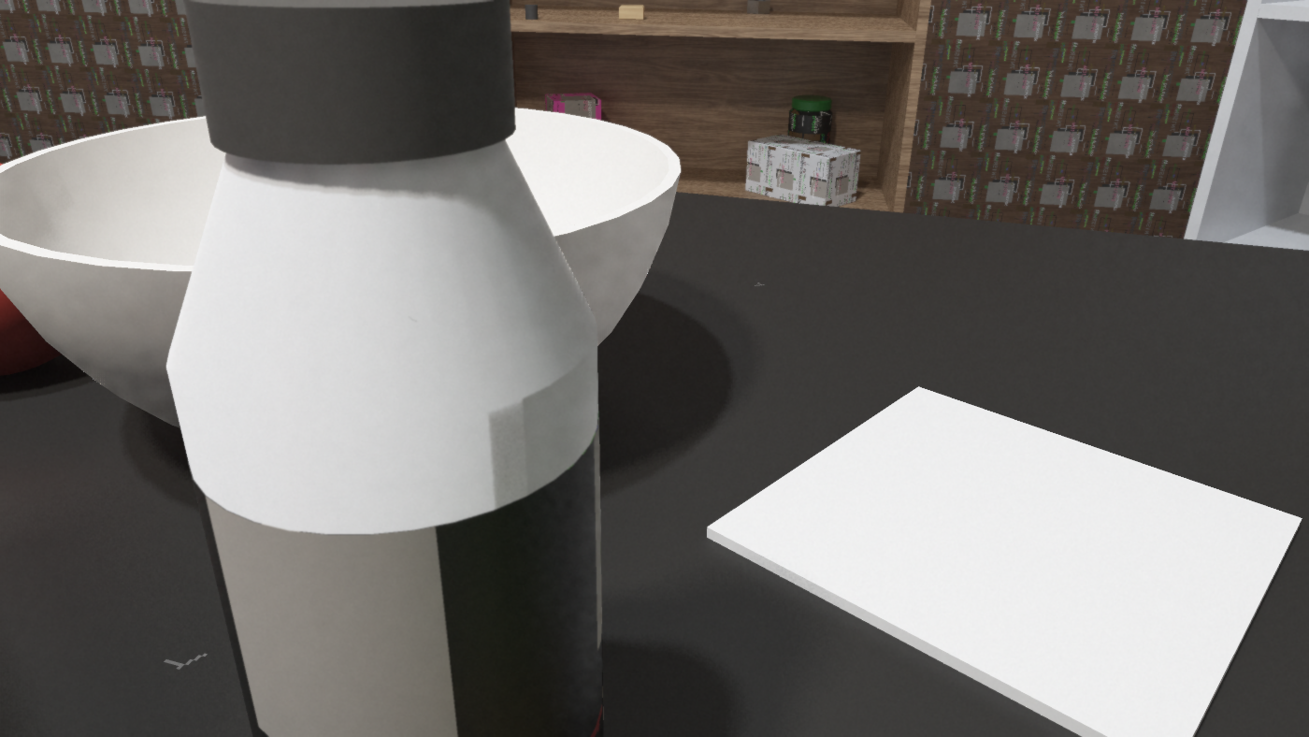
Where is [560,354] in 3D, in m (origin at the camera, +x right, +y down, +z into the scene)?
(-0.010, -0.001, 0.096)

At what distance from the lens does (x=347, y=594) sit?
0.09 meters

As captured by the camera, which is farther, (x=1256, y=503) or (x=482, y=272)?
(x=1256, y=503)

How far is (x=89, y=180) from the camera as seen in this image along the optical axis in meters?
0.26

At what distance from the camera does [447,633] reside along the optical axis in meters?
0.10

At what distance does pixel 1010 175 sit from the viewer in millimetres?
3149

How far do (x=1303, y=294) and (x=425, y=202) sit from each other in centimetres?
37.3

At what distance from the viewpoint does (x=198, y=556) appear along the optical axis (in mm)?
197

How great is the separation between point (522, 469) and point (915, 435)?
0.17m

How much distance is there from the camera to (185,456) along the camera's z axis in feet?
0.77

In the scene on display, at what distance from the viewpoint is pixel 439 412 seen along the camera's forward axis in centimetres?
8.7

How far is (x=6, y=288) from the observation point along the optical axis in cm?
18.8

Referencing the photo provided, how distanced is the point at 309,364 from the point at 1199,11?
135.66 inches

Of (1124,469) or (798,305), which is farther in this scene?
(798,305)

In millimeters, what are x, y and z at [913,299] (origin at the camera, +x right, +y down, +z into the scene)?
(94, -25, 339)

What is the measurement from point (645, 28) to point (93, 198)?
99.8cm

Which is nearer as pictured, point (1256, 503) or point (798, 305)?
point (1256, 503)
